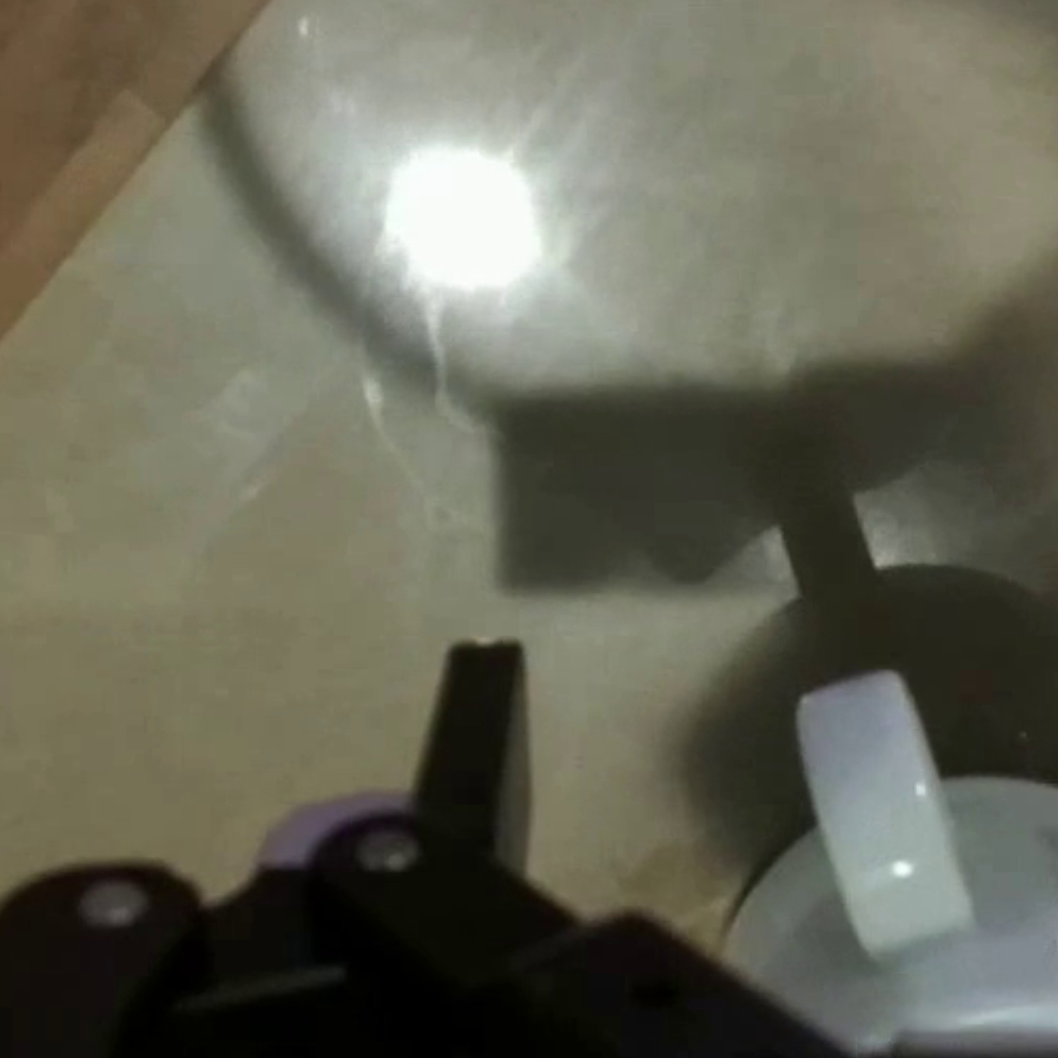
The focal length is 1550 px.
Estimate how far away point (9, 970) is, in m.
0.100
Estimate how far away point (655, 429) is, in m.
0.215
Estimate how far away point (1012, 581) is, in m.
0.220
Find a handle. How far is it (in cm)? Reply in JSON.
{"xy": [881, 814], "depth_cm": 17.1}
